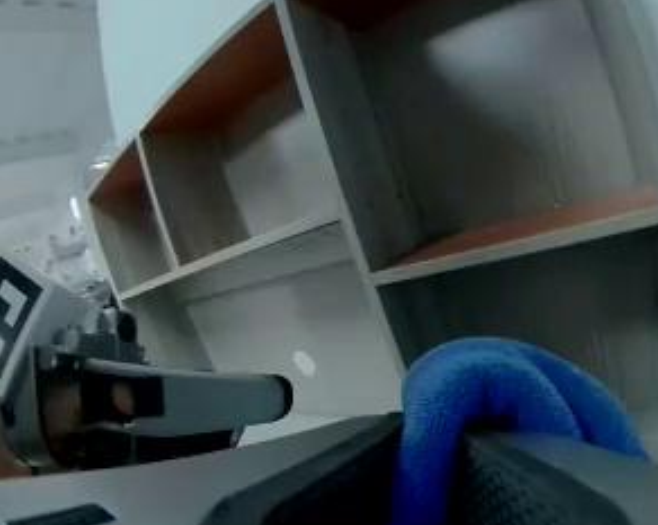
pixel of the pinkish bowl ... not found
pixel of the cloth ... [472, 413]
